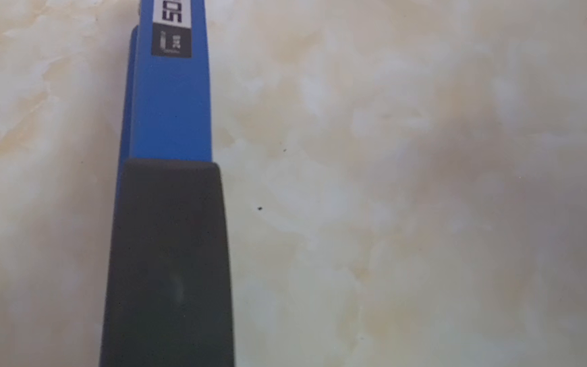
The distance from the camera to the point at (179,5) comes out to 15.2 centimetres.
From the camera, the point at (449,348) is more distant than the point at (169,106) by 5.4 centimetres.
The scene depth at the point at (488,189) is 20.7 centimetres.
